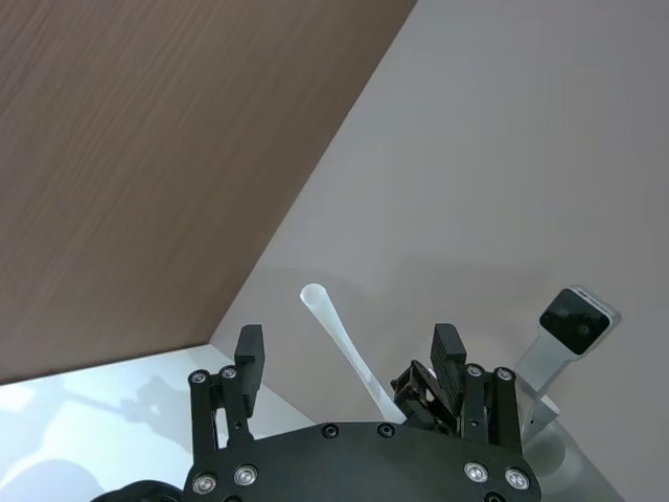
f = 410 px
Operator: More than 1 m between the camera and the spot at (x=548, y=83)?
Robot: no
